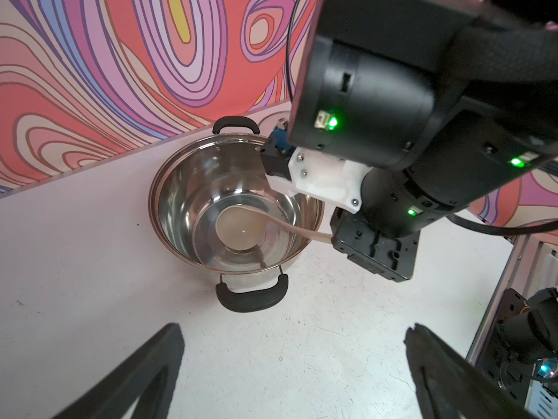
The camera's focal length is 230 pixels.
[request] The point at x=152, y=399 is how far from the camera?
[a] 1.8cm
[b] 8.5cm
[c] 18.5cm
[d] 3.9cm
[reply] [b]
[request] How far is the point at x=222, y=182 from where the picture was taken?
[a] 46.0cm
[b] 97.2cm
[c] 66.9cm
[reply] [a]
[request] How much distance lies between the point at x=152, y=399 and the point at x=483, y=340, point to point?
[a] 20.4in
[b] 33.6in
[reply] [a]
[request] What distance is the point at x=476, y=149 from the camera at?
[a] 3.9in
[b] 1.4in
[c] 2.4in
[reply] [a]
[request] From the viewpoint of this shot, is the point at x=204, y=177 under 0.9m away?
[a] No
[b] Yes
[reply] [b]
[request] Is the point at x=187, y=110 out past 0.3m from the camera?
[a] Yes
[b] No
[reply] [a]
